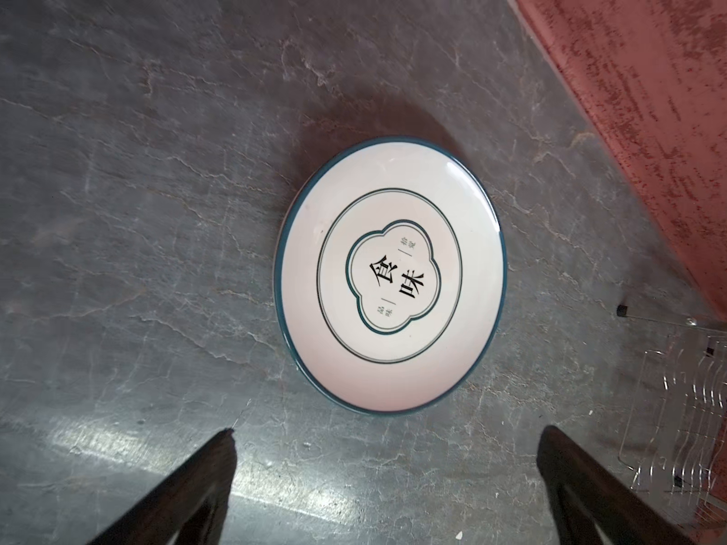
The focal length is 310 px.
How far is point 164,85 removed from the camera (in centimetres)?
20.7

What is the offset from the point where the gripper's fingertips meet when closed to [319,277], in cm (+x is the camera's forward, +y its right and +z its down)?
(13.6, -4.0, -4.7)

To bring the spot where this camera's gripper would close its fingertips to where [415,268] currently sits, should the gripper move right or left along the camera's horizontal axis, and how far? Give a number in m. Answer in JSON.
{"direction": "right", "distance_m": 0.038}

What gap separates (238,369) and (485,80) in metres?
0.336

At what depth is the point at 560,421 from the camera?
38.2cm

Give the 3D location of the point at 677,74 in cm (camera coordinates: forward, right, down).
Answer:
(29.2, 32.8, -19.3)

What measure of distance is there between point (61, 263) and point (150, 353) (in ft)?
0.228

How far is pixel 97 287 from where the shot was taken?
0.203m

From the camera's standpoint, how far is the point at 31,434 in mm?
198

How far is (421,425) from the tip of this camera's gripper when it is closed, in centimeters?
23.1

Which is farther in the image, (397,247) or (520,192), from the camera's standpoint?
(520,192)

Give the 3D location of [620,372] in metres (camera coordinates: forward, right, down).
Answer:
(0.426, 0.382, 0.139)

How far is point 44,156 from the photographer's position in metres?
0.190

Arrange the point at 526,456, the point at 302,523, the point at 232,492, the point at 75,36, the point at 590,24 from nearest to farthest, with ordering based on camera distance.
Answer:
1. the point at 75,36
2. the point at 232,492
3. the point at 302,523
4. the point at 590,24
5. the point at 526,456

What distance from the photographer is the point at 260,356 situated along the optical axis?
0.242 meters

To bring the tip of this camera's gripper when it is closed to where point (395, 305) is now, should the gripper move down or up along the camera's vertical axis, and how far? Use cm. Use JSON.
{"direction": "up", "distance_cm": 2.3}

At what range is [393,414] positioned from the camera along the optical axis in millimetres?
238

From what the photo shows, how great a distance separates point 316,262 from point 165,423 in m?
0.145

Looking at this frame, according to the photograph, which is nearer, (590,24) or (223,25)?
(223,25)

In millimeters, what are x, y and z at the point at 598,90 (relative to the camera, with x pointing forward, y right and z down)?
(351, 287, -208)

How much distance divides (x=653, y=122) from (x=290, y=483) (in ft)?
1.759

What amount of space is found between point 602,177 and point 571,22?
0.578 feet

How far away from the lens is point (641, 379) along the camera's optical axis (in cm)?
45.1

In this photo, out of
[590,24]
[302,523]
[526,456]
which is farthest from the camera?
[526,456]

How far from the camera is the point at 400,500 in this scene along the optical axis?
29.9cm

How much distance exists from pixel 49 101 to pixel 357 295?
0.213 m

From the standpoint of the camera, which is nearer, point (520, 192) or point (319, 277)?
point (319, 277)
